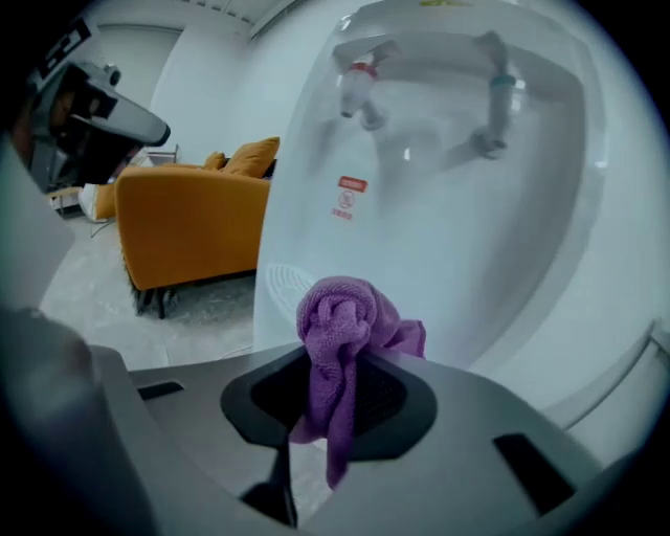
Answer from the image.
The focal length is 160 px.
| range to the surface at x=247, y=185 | 49.1 centimeters |
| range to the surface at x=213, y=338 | 47.8 centimeters |
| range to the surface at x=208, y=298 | 61.2 centimeters |
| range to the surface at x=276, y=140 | 54.4 centimeters |
